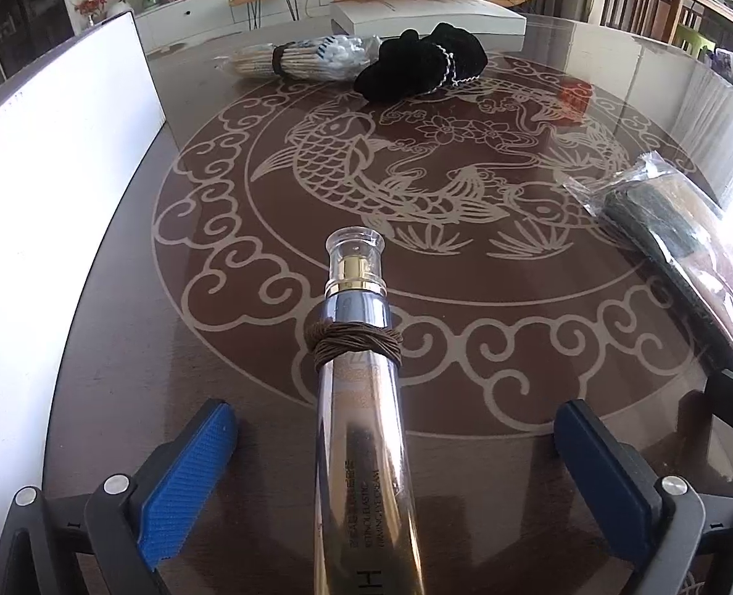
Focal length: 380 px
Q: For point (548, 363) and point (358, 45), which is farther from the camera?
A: point (358, 45)
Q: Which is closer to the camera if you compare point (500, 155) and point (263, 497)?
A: point (263, 497)
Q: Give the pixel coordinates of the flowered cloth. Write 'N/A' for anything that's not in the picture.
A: N/A
